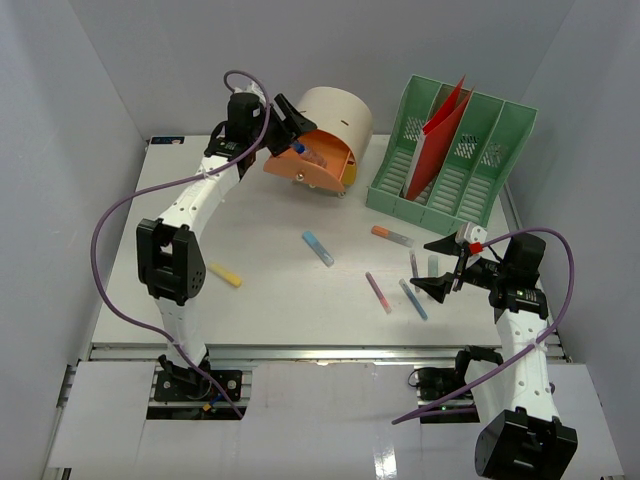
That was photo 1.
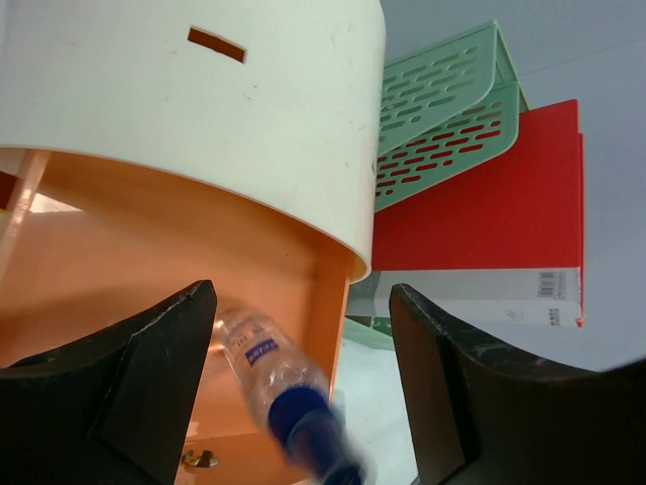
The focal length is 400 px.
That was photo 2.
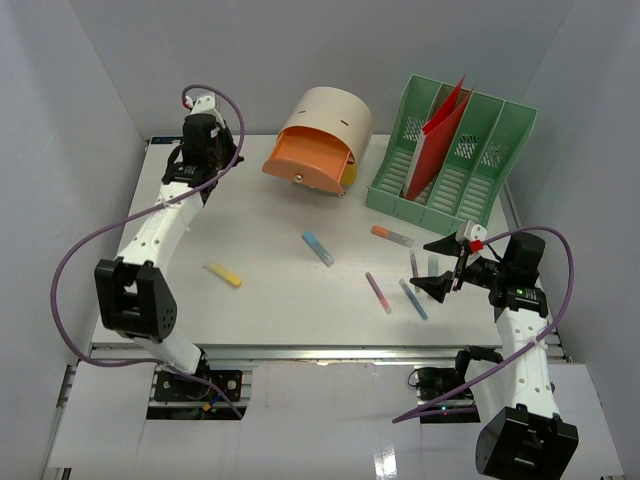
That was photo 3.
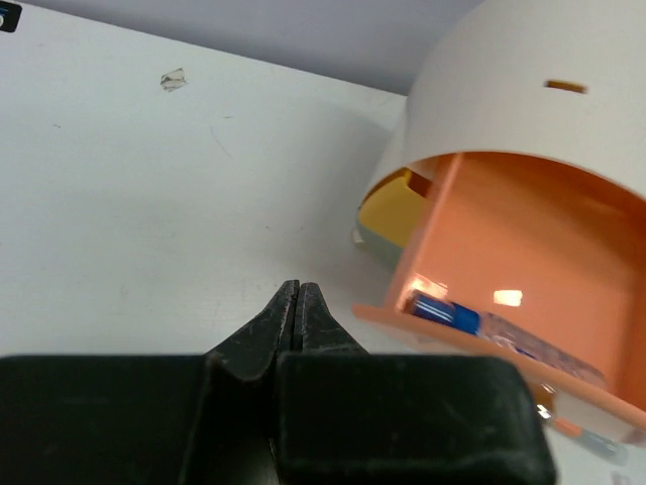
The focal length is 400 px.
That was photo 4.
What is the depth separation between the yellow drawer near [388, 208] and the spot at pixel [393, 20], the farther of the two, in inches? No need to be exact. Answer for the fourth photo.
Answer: Around 4 inches
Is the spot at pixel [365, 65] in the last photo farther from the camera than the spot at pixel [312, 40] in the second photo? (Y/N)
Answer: Y
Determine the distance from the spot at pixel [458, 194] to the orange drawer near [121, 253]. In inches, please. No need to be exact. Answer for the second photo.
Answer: Around 14 inches
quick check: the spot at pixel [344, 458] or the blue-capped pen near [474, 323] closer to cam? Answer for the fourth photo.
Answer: The spot at pixel [344, 458]
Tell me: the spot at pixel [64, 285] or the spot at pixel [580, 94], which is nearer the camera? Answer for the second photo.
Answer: The spot at pixel [64, 285]
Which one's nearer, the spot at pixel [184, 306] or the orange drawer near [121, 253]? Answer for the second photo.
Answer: The spot at pixel [184, 306]
